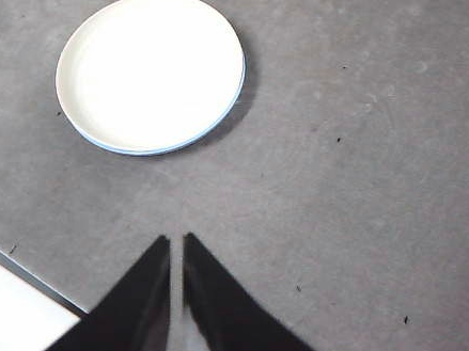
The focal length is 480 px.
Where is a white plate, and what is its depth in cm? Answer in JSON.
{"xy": [146, 68], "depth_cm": 54.0}
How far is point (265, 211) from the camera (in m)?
0.436
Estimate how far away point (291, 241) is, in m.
0.418
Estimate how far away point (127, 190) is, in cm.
47.6
